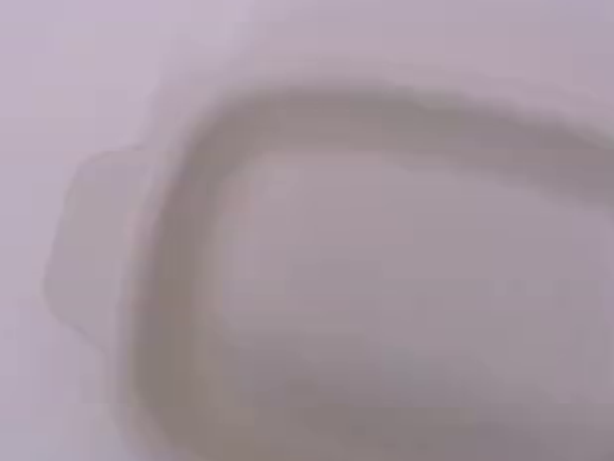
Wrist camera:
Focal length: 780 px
[INFO] the container at x=434, y=295 to pixel x=80, y=442 straight line: 0.13 metres.
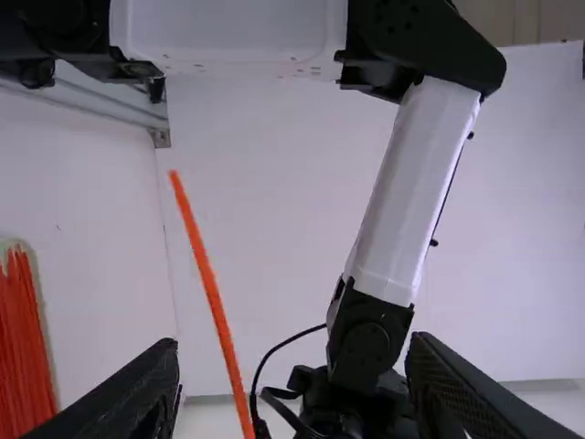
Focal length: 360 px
[INFO] pixel x=207, y=230 to pixel x=73, y=305 straight line: 0.35 metres.
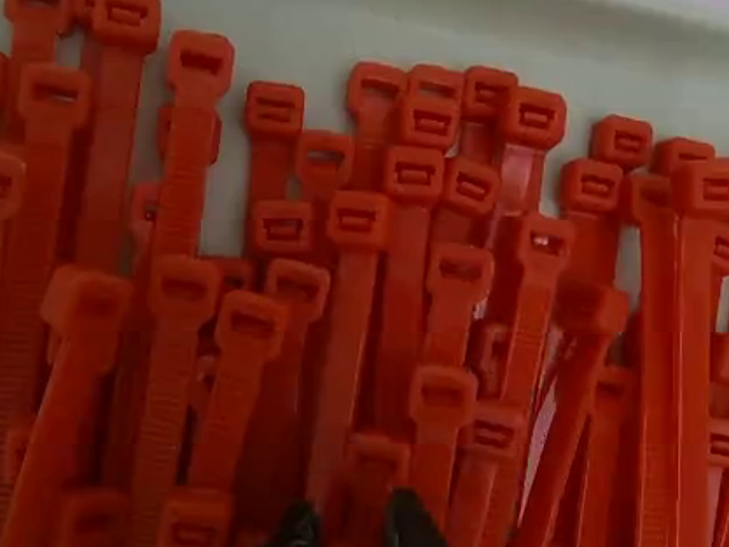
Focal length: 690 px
[INFO] pixel x=691, y=380 to pixel x=401, y=378 straight line: 0.05 metres.
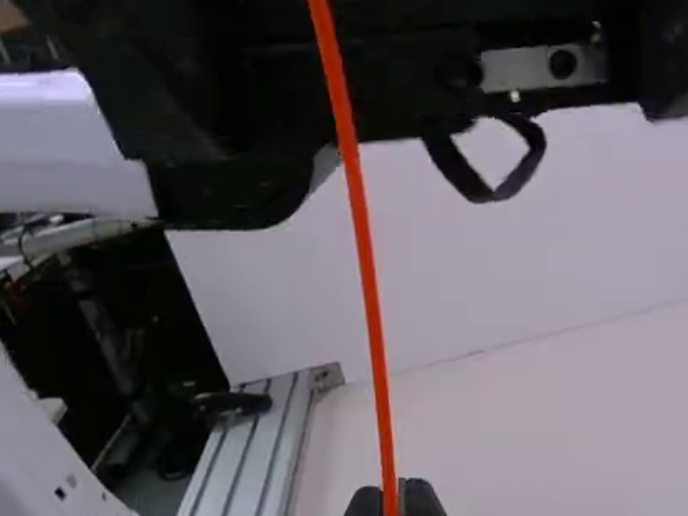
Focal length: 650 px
[INFO] pixel x=597, y=316 to pixel x=472, y=492 straight line: 0.33 metres.
